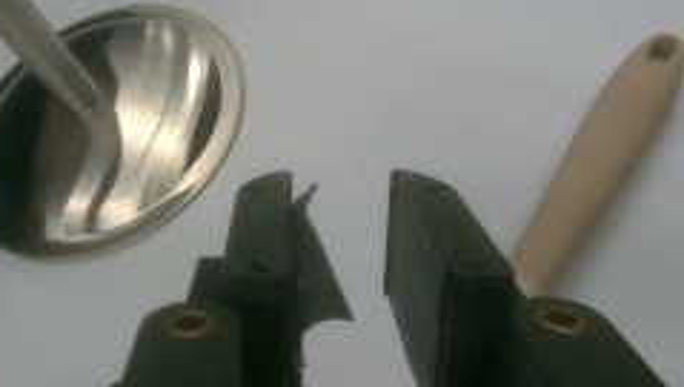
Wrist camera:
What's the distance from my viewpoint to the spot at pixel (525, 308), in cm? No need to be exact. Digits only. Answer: 8
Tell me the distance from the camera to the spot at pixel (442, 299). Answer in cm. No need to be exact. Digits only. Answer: 8
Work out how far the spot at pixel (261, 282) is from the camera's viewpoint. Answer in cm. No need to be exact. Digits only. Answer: 8
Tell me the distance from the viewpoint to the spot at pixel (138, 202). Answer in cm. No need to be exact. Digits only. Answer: 27
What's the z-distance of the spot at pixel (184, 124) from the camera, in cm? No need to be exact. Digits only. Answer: 28
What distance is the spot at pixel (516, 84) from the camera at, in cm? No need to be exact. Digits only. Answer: 26
